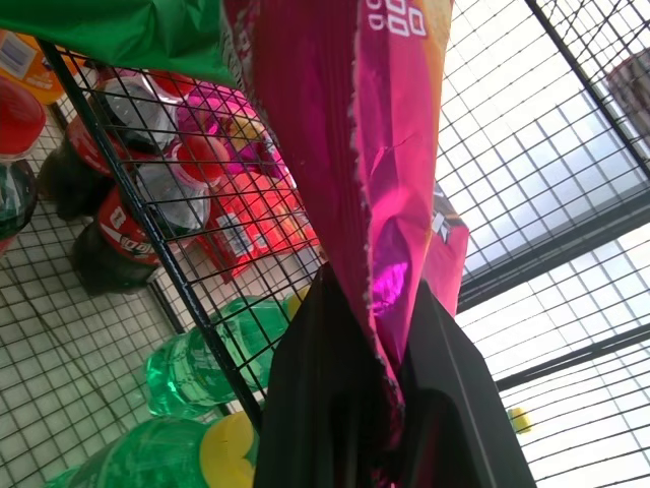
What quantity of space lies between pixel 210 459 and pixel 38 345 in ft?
0.660

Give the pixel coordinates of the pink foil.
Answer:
[345, 153]

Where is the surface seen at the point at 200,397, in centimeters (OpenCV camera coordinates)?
(-8.6, 11.0, 28.3)

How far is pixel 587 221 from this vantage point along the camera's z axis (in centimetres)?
72.9

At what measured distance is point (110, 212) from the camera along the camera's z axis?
0.917 feet

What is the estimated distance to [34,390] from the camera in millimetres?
262

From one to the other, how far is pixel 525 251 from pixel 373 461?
2.753 feet

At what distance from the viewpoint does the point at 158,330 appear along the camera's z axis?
14.52 inches

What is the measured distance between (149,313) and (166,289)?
1.34 inches

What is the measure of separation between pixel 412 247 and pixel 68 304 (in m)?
0.333

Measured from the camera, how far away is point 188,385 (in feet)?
0.928

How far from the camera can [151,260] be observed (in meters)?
0.294

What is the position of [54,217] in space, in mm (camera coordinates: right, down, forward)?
(-229, -22, 338)

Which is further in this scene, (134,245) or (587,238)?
(587,238)

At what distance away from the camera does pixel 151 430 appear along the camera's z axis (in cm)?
18.4

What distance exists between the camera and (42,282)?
1.003 feet

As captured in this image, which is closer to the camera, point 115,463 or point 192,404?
point 115,463

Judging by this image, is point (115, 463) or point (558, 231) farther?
point (558, 231)
